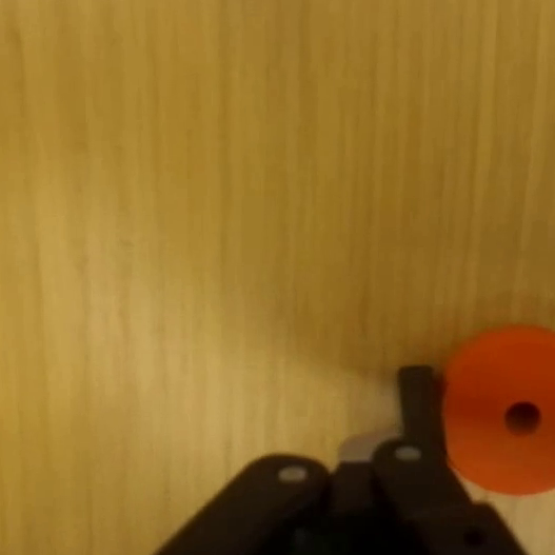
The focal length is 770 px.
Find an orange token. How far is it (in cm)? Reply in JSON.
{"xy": [521, 365], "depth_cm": 15.8}
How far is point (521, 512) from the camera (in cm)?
17.9
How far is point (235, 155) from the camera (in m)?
0.153
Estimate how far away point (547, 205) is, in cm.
15.9
